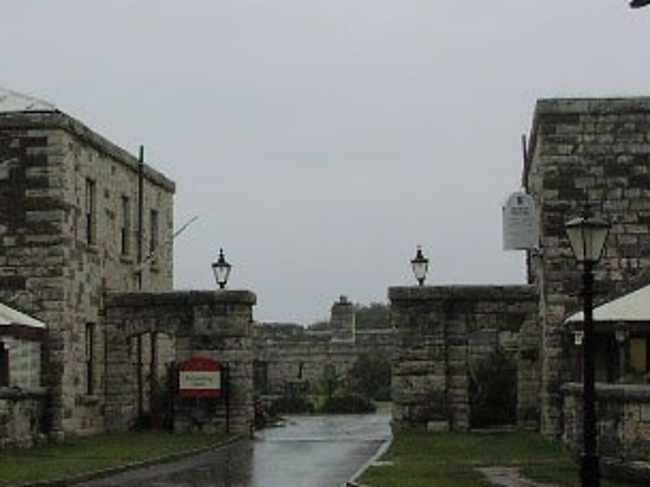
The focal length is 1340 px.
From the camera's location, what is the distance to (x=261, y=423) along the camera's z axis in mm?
40842

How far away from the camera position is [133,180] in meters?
37.2

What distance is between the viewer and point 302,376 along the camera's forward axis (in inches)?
2215

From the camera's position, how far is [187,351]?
1342 inches

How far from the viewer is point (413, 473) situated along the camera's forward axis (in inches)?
862

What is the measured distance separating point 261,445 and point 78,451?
5.75 metres

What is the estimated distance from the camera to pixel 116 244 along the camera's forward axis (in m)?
35.4

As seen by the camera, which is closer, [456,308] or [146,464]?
[146,464]

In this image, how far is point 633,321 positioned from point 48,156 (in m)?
13.3

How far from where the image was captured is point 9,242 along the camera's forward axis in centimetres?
3032

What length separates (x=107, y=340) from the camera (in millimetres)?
33815

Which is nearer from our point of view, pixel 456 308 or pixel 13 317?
pixel 13 317

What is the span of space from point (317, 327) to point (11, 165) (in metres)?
33.0

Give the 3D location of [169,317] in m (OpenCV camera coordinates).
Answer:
(-3.98, 1.89, 34.18)

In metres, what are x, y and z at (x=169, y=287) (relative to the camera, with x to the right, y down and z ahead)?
(-4.79, 1.36, 41.20)

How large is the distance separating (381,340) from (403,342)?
24097 mm

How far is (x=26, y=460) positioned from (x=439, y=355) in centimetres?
1255

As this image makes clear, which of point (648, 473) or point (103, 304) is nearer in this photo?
point (648, 473)

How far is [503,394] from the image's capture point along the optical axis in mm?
37766

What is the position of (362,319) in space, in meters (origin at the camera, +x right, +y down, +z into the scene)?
(1.95, 4.00, 70.82)

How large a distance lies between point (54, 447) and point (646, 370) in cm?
1241

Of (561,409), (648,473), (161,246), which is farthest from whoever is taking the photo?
(161,246)

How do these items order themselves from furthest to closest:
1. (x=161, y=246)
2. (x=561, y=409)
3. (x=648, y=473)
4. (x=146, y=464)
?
1. (x=161, y=246)
2. (x=561, y=409)
3. (x=146, y=464)
4. (x=648, y=473)
